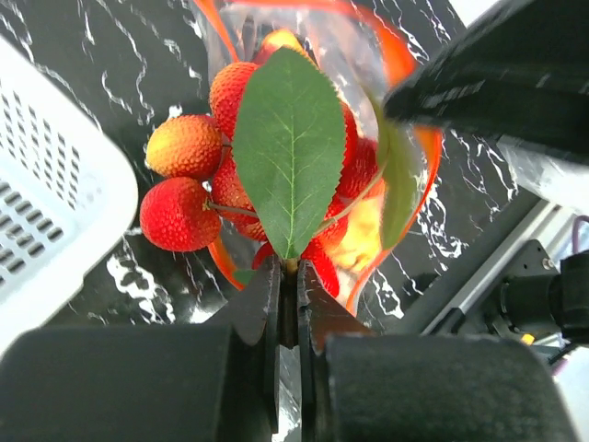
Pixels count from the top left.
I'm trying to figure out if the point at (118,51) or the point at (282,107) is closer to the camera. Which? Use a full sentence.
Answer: For the point at (118,51) versus the point at (282,107), closer to the camera is the point at (282,107).
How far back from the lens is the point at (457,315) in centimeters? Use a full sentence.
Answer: The range from the camera to the point at (457,315) is 39.8 cm.
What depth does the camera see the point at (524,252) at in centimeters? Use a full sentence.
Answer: The estimated depth of the point at (524,252) from the camera is 45.4 cm.
